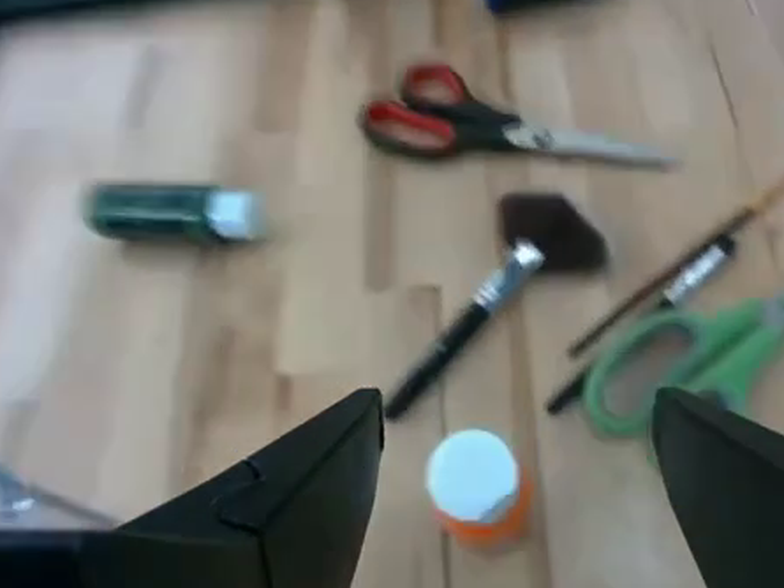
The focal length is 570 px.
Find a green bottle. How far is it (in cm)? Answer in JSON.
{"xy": [173, 212], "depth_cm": 31.2}
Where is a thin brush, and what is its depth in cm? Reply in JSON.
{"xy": [686, 257], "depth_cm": 29.5}
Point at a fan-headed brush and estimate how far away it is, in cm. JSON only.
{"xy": [515, 268], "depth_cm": 29.6}
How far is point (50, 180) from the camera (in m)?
0.373
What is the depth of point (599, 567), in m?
0.237
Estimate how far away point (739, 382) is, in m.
0.256
